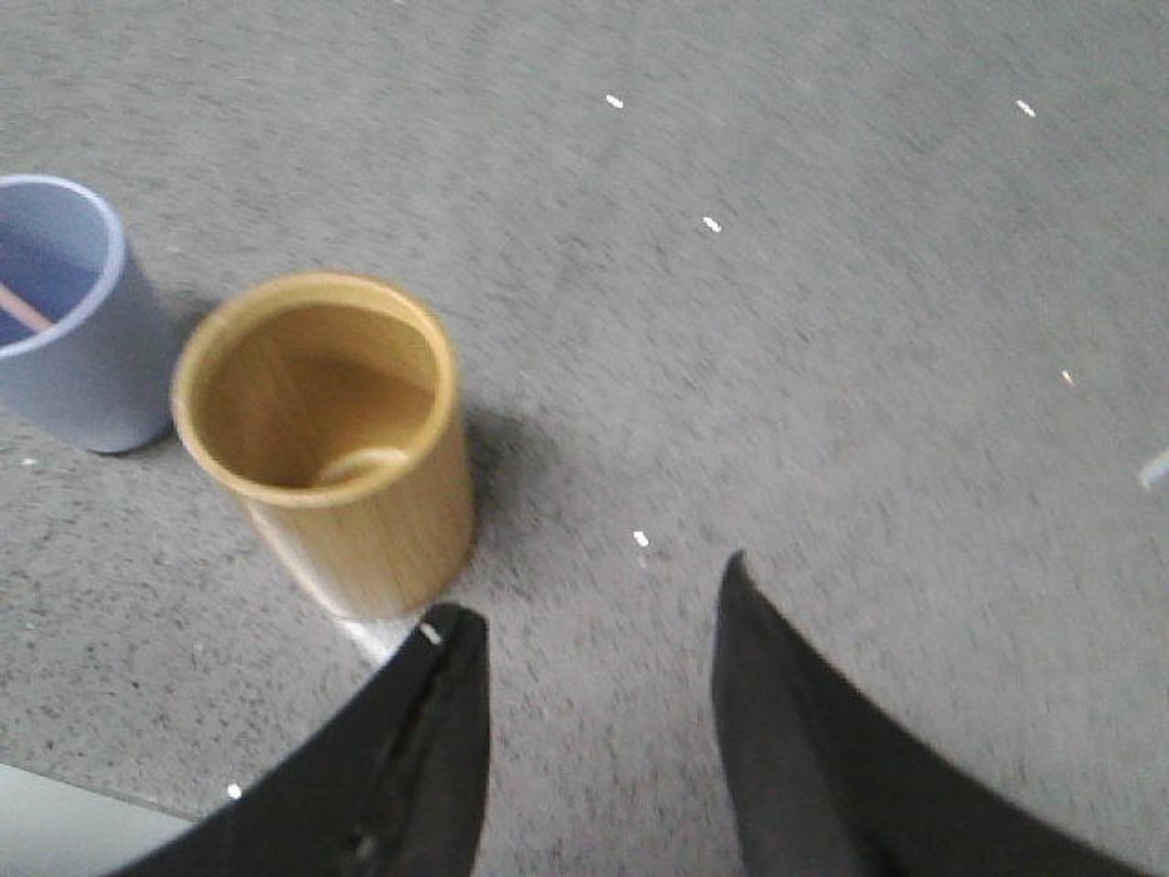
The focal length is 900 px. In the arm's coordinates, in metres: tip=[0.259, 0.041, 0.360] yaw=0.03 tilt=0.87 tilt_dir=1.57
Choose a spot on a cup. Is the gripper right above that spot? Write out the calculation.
Cup: pixel (315, 397)
Going straight down, the gripper lands at: (578, 839)
Gap right in the picture: about -0.098 m
Gap up in the picture: about 0.146 m
Picture right, in the arm's axes = (cos(yaw), sin(yaw)) = (cos(0.03), sin(0.03)) = (1.000, 0.030)
Picture up, in the arm's axes = (-sin(yaw), cos(yaw)) = (-0.030, 1.000)
Move = gap right * picture right + gap up * picture up = -0.098 * (1.000, 0.030) + 0.146 * (-0.030, 1.000) = (-0.102, 0.143) m
Target = tip + move = (0.259, 0.041) + (-0.102, 0.143) = (0.157, 0.184) m
Distance to move = sqrt((-0.102)^2 + 0.143^2) = 0.176 m
Lined up (within 0.02 m)? 0.176 >= 0.02, so no
